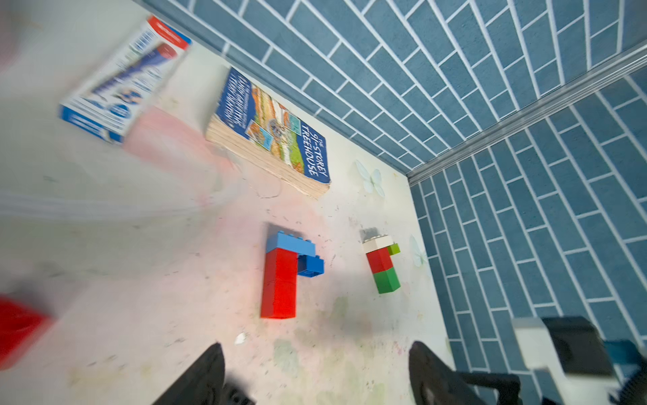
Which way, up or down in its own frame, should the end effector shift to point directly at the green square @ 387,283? down
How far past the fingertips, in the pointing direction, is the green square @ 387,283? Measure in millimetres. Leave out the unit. 264
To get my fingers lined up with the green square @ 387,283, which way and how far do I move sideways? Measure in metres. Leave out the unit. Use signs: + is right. 0.133
